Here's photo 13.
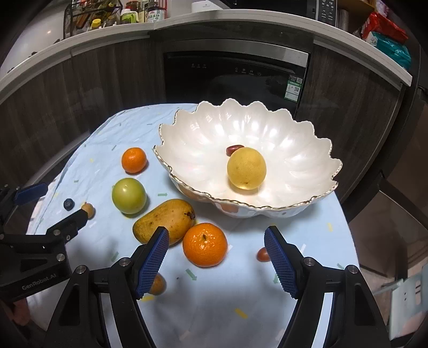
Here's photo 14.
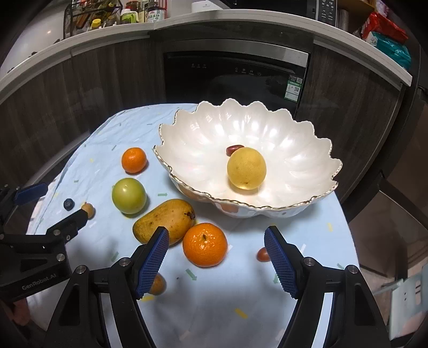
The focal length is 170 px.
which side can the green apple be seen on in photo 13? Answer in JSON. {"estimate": "left"}
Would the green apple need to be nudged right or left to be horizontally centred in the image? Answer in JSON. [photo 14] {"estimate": "right"}
